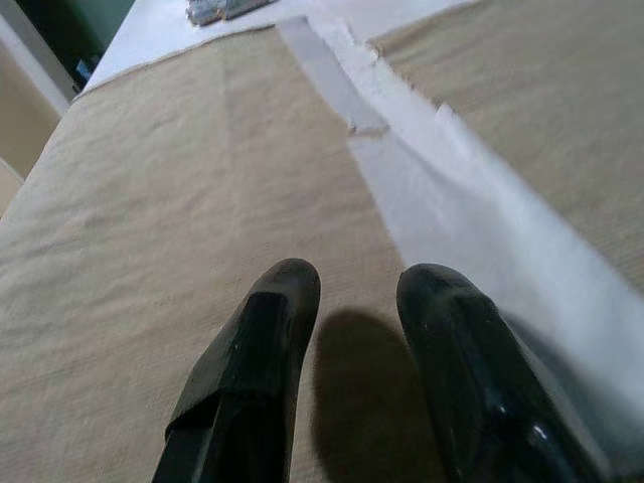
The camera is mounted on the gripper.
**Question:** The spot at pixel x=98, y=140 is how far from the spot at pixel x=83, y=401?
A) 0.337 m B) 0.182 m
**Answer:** B

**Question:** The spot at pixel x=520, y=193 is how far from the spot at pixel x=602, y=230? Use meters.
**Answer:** 0.026 m

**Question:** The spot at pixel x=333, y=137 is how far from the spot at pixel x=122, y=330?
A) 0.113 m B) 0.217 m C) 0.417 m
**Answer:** A

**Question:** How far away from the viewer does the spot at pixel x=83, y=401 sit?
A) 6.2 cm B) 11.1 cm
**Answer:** B

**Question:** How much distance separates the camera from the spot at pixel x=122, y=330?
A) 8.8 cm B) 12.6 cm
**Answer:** B

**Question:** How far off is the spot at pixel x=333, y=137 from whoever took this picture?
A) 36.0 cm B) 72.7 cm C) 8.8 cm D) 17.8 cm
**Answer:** D

